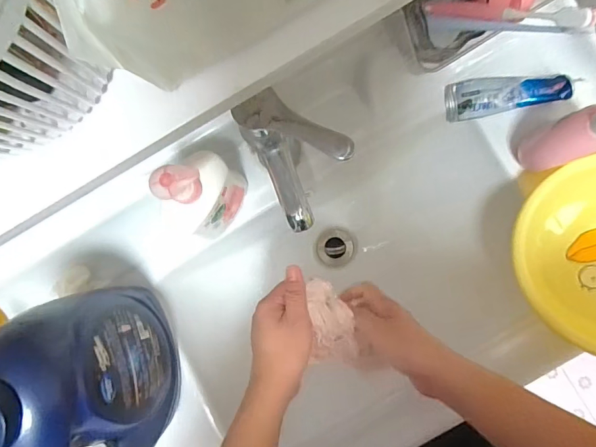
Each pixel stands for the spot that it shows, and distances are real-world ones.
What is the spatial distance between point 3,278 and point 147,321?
19.1 centimetres

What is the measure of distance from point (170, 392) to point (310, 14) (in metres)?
0.473

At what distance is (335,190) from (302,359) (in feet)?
0.922

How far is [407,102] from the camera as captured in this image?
0.551 meters

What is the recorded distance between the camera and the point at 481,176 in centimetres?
56.6

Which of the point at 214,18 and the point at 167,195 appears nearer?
the point at 214,18

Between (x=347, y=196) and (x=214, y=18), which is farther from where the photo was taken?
(x=347, y=196)

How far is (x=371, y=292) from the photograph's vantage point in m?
0.487

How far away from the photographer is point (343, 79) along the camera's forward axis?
0.528 metres

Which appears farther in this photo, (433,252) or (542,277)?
(433,252)

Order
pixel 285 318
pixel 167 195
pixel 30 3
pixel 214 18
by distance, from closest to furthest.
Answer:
pixel 30 3
pixel 214 18
pixel 167 195
pixel 285 318

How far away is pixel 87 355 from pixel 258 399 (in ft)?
0.523

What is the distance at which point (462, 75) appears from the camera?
0.546 metres

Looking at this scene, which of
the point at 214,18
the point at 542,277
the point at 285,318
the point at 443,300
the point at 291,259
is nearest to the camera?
the point at 214,18

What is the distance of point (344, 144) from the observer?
1.185 ft

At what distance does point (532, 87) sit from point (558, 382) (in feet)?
3.732

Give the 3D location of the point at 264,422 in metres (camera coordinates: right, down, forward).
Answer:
(-0.031, 0.186, 0.395)

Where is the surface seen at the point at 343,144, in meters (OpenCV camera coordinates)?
(0.039, -0.068, 0.362)

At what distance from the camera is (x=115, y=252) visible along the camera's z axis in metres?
0.552

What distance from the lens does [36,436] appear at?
12.78 inches

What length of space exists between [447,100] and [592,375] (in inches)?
46.65

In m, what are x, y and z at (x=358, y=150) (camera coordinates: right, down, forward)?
(0.084, -0.100, 0.582)

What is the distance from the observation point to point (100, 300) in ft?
1.433
